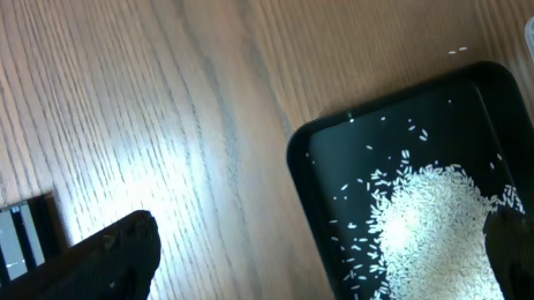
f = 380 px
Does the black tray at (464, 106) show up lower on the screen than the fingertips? no
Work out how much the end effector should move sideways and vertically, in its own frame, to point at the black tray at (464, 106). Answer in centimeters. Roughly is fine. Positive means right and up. [13, -8]
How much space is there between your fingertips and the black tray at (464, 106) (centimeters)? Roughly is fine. 26
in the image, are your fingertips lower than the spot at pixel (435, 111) yes
